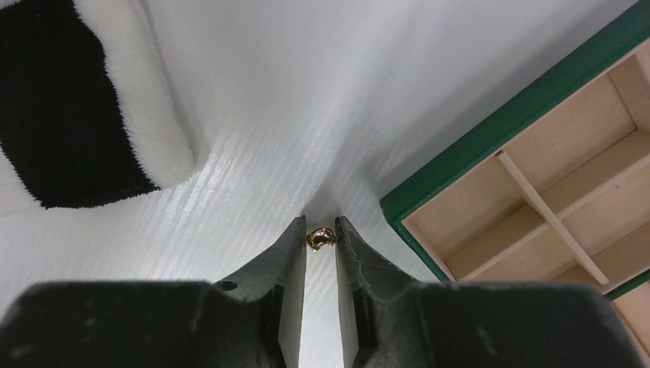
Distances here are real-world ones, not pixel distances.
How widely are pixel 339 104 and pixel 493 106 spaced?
6.3 centimetres

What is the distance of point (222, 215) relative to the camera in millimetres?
152

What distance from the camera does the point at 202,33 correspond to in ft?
0.422

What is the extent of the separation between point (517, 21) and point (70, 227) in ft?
0.699

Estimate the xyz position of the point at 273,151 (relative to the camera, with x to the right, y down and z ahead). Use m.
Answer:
(-0.021, -0.015, 0.143)

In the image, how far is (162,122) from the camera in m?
0.128

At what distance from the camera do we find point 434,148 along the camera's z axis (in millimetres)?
141

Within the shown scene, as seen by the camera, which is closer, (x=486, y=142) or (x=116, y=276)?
(x=486, y=142)

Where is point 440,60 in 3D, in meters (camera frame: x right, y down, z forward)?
(0.046, -0.050, 0.131)

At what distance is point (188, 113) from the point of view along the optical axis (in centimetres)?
13.8

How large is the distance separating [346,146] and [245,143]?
0.141 ft

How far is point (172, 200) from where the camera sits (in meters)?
0.150

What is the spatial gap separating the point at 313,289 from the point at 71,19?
147 mm

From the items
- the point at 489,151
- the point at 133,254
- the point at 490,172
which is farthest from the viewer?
the point at 133,254

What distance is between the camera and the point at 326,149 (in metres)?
0.142

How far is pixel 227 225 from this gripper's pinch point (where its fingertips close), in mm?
43

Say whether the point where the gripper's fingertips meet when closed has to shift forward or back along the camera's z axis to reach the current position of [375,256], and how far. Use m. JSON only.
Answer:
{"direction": "back", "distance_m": 0.053}

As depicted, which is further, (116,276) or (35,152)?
(116,276)

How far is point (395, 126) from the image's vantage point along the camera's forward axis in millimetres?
139

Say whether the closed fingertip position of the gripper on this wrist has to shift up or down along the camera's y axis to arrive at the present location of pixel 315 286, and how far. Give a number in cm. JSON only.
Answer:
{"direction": "down", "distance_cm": 3.3}

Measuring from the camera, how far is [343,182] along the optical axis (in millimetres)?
147

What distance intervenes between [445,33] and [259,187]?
0.099 meters

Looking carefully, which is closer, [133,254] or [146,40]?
[146,40]

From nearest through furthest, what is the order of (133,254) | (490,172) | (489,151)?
(489,151) → (490,172) → (133,254)

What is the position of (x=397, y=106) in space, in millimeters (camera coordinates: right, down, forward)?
(31, -33, 136)

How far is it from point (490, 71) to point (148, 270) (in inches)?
7.02

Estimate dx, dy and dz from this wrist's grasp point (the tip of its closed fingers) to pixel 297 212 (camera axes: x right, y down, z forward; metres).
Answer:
(-0.010, -0.004, 0.002)
